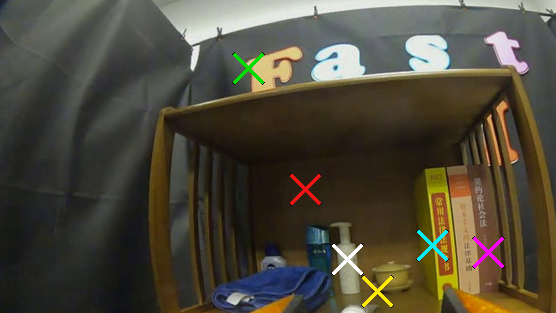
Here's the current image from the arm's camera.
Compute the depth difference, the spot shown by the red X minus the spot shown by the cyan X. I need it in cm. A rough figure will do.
29 centimeters.
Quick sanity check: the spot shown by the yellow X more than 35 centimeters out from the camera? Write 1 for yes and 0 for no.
1
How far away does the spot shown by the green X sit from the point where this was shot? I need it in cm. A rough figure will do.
142 centimeters.
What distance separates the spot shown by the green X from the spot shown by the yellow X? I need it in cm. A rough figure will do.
126 centimeters.
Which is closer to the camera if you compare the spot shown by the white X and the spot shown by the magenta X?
The spot shown by the magenta X.
